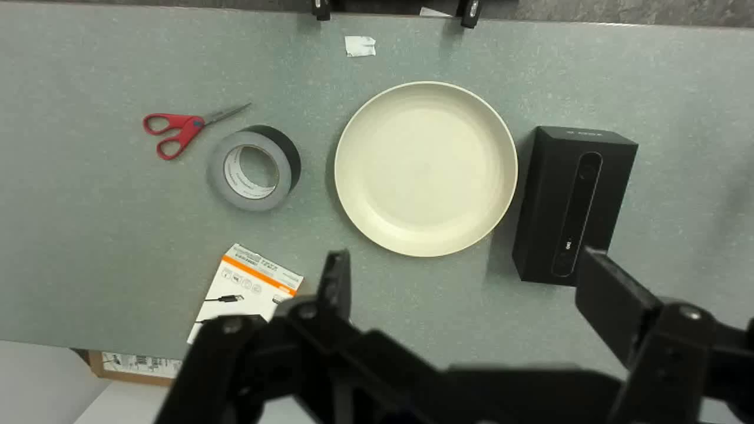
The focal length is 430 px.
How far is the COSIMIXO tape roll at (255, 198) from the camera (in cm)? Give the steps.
Physical size ≈ 12.8 cm
Edge pixels: (227, 200), (282, 133)
Size in pixels = √((282 − 227)² + (200 − 133)²) = 87 px
Depth = focal length × physical size ÷ size in pixels = 430 × 12.8 ÷ 87 = 63.3 cm
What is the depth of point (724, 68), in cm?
54.2
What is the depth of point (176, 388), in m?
0.089
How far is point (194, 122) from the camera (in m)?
0.634
